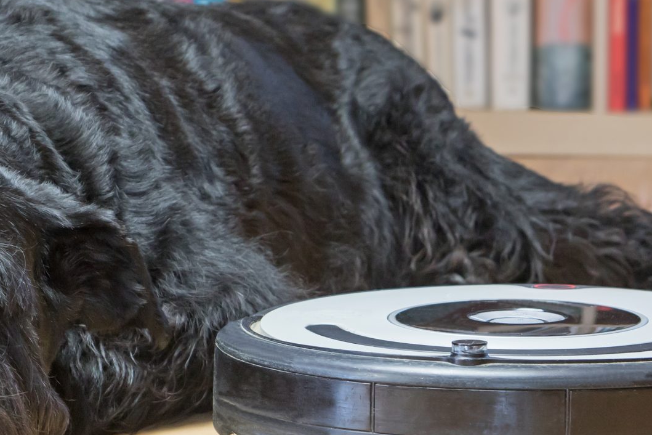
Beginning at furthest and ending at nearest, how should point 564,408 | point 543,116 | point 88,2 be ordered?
point 543,116, point 88,2, point 564,408

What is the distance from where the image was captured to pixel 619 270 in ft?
8.85

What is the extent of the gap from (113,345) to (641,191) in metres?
2.09

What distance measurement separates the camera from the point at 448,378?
1.62 m

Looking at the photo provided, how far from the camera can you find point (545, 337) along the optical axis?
1.74 metres

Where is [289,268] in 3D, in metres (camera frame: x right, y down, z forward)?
(-0.05, 0.06, 2.29)

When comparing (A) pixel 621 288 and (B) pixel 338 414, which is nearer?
(B) pixel 338 414

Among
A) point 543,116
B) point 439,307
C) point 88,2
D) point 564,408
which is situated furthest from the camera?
point 543,116

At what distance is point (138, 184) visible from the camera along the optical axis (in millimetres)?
2060

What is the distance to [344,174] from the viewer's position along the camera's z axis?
2.60 metres

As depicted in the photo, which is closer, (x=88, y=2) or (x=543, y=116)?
(x=88, y=2)

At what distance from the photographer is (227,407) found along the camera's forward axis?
1.78 metres

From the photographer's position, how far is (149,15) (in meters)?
2.43

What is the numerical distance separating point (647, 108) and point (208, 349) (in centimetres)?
268

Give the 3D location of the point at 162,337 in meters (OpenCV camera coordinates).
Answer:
(-0.17, 0.12, 1.86)

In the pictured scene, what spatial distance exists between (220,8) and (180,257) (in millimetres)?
787

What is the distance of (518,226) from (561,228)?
0.08 metres

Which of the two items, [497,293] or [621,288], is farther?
[621,288]

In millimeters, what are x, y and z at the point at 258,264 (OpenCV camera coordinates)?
(-80, 55, 2133)

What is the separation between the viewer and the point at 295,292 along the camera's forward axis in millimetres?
2173

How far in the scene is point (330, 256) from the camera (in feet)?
8.07

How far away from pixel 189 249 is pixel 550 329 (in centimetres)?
46

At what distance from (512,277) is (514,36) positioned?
195cm
